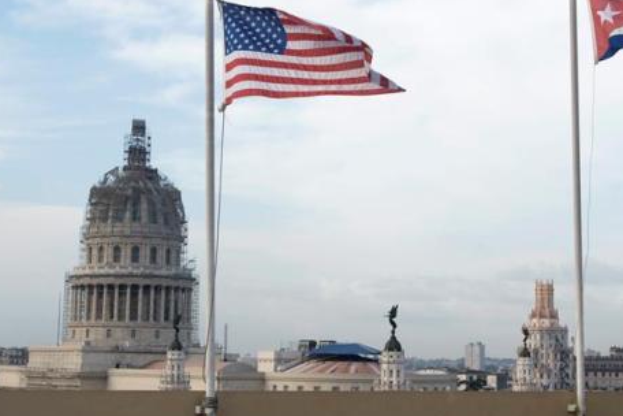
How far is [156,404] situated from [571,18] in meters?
8.62

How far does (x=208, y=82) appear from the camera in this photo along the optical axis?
716 inches

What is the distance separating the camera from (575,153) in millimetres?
19491

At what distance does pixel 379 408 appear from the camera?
1817 centimetres

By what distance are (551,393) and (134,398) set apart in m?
6.20

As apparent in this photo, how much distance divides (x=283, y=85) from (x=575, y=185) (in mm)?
4681

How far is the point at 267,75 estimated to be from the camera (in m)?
18.9

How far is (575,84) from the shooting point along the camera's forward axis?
63.9 ft

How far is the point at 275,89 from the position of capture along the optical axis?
1902 centimetres

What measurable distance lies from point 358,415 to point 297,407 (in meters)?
0.90

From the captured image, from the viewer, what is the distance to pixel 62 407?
16.9 meters

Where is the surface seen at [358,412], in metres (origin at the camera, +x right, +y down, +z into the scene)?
(0.66, 2.86, 18.08)

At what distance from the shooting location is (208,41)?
18354 millimetres

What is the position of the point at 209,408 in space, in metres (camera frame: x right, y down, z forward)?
(-1.37, 2.69, 17.38)

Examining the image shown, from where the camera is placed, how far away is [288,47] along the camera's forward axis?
19.0 metres

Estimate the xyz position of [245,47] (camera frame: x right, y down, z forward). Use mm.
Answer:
(-973, -2357, 18876)

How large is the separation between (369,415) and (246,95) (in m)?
4.93

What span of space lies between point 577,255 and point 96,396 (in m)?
7.36
